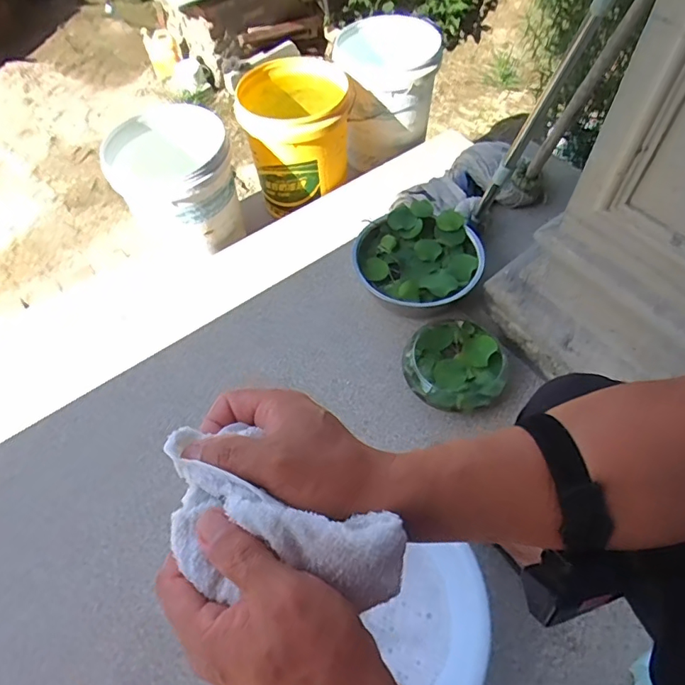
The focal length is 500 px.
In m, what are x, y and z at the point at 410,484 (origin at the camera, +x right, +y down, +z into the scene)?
(0.039, 0.082, 0.289)

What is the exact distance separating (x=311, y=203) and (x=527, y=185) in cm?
59.6

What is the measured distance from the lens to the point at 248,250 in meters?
1.44

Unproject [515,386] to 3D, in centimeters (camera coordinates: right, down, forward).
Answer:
(33.3, 8.4, 96.9)

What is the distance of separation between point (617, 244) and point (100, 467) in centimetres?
98.3

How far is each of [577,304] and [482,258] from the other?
216mm

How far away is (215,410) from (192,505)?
0.07 m

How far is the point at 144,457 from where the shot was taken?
3.065ft

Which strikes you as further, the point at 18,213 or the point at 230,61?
the point at 230,61

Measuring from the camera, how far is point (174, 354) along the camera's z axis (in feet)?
3.44

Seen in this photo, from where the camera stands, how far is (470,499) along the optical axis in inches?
11.68

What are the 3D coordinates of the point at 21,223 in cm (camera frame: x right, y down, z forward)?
(-136.1, -50.7, 213.0)

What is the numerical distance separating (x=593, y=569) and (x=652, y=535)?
4.1cm

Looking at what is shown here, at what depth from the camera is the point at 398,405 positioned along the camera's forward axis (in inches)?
38.44

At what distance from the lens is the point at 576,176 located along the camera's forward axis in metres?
1.37

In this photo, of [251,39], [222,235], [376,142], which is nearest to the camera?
[222,235]

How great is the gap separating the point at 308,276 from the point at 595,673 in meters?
0.89

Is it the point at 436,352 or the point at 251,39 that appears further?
the point at 251,39

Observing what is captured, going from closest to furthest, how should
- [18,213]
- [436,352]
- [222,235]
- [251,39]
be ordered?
1. [436,352]
2. [222,235]
3. [18,213]
4. [251,39]

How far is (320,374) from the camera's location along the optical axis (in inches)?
40.27

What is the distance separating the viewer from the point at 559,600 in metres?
0.31

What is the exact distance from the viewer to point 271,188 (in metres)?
1.50

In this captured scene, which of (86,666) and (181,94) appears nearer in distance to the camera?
(86,666)
